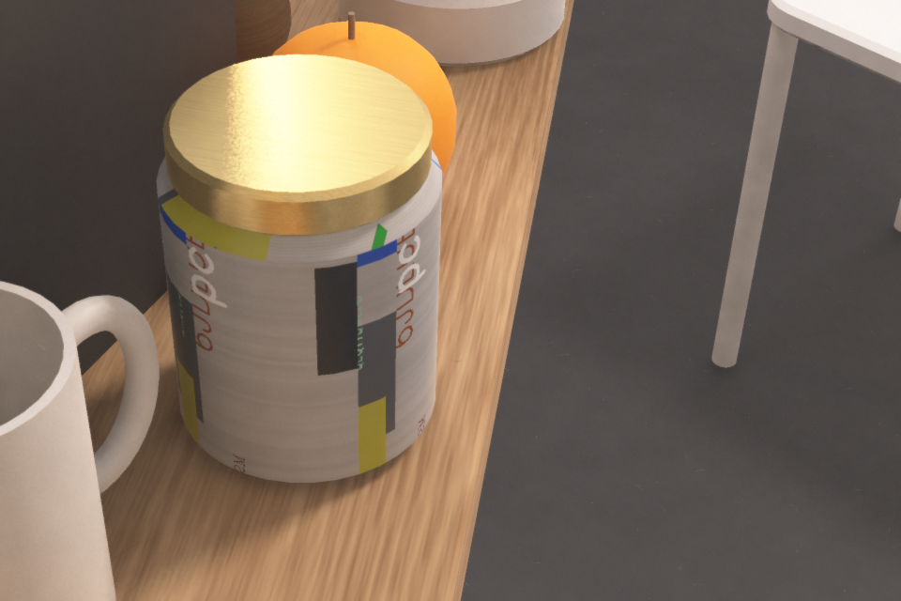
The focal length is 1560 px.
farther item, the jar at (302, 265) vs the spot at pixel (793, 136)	spot at pixel (793, 136)
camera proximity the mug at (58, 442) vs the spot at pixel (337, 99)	mug at (58, 442)
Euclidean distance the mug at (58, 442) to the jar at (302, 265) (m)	0.085
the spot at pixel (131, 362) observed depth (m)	0.453
